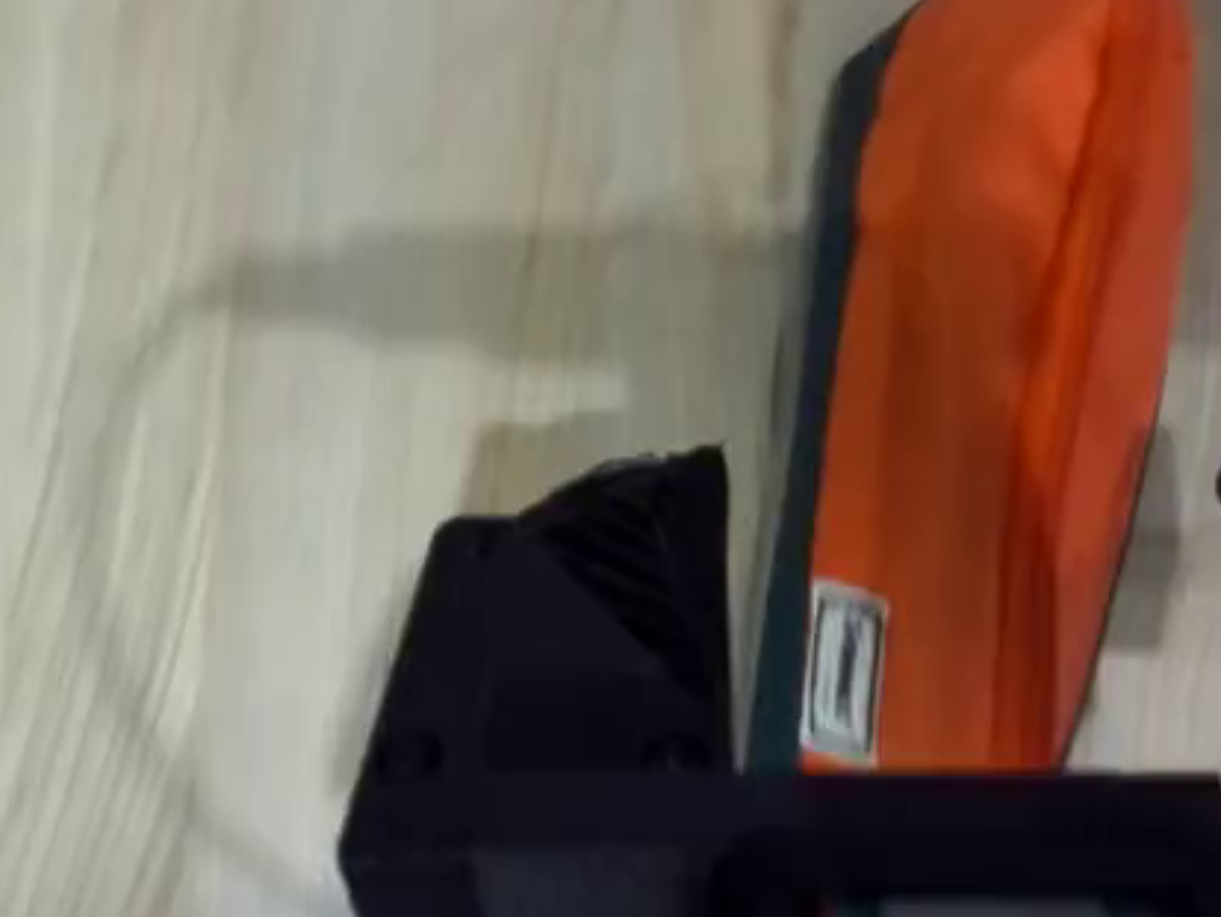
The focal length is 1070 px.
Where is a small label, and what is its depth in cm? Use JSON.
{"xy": [844, 608], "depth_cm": 21.7}
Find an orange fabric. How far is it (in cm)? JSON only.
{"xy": [1021, 213], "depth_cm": 20.9}
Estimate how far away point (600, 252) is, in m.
0.276
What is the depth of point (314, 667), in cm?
26.9
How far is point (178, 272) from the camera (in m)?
0.267
